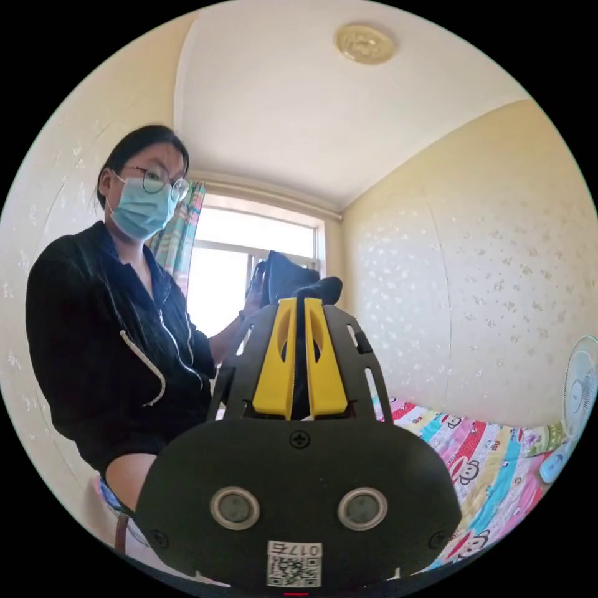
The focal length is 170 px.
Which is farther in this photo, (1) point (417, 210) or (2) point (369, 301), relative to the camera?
(2) point (369, 301)

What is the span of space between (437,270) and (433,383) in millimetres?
891

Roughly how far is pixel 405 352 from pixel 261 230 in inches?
87.05

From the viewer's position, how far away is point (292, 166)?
1719 mm

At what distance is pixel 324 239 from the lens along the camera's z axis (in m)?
2.306

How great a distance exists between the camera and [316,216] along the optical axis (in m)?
2.297

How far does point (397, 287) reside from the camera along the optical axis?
4.935 feet

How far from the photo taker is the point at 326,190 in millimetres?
2093

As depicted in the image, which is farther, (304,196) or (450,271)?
(304,196)

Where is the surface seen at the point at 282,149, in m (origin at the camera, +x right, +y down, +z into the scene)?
(-0.173, -1.712, 1.476)

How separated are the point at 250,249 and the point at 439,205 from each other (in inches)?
81.37

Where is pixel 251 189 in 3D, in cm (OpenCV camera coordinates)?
(-60.5, -147.7, 191.8)

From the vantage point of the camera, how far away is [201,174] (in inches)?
66.28

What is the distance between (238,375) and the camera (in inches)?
2.70

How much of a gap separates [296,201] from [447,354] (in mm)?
2424

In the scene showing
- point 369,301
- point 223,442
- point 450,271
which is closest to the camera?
point 223,442

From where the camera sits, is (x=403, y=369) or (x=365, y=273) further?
(x=365, y=273)

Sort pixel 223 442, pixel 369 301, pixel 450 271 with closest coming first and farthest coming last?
pixel 223 442 < pixel 450 271 < pixel 369 301

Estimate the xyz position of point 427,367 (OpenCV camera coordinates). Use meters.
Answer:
(1.035, 0.505, 1.102)

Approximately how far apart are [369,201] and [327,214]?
663mm

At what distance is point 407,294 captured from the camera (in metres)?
1.382

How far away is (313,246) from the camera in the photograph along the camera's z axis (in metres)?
2.484

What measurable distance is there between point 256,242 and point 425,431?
253.9 cm
